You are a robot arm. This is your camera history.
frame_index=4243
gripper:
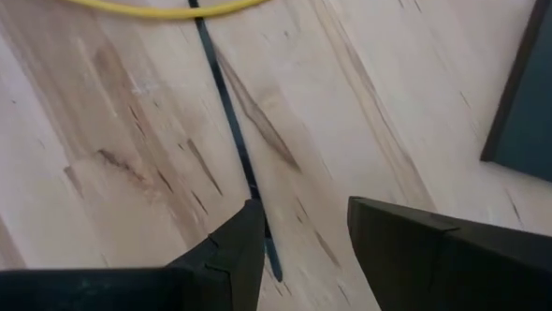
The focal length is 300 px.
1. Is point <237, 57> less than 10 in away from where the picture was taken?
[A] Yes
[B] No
[A]
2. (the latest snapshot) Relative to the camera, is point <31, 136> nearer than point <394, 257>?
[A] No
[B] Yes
[A]
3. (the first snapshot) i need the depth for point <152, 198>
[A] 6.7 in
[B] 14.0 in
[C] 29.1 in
[A]
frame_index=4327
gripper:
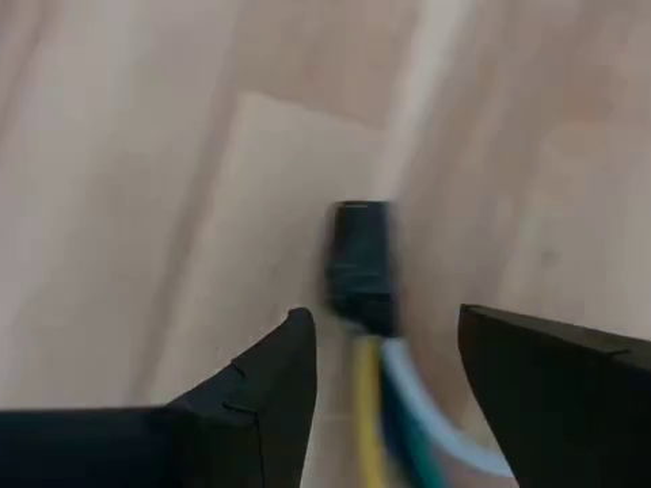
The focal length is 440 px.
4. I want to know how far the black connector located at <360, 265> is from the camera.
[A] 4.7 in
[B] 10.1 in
[A]
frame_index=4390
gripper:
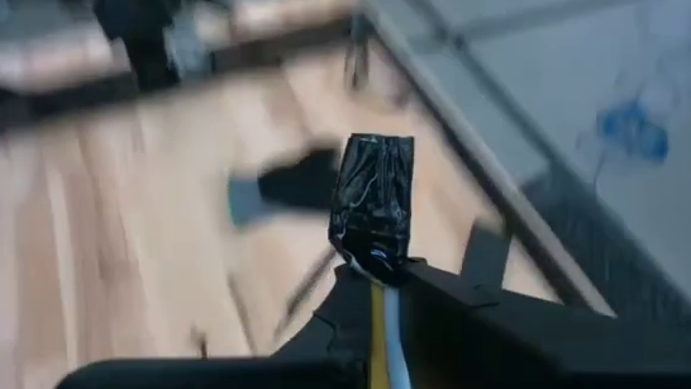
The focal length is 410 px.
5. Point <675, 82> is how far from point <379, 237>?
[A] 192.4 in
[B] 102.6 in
[B]
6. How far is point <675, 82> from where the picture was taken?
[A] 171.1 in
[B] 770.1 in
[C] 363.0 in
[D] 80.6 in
[D]
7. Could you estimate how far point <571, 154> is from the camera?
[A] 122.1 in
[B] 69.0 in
[B]
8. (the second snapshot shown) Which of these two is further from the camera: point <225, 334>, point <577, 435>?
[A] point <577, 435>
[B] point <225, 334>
[B]
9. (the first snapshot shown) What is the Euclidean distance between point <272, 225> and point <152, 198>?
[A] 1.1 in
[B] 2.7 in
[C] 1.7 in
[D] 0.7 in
[B]
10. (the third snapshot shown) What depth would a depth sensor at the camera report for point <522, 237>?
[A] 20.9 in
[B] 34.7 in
[A]
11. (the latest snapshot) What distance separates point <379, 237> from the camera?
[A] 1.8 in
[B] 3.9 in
[B]
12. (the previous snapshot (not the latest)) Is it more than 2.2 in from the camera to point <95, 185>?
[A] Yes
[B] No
[A]
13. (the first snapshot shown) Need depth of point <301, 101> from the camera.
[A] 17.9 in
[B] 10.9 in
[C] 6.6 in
[C]
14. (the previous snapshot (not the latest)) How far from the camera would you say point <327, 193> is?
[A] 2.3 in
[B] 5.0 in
[B]
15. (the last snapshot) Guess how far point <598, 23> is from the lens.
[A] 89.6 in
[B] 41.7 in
[A]
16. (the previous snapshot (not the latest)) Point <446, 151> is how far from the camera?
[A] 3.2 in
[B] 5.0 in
[B]
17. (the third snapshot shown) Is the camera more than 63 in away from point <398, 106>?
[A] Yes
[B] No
[B]
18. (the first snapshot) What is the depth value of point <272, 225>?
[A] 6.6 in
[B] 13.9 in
[A]
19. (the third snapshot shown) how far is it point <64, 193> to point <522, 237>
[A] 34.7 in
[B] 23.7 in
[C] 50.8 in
[B]
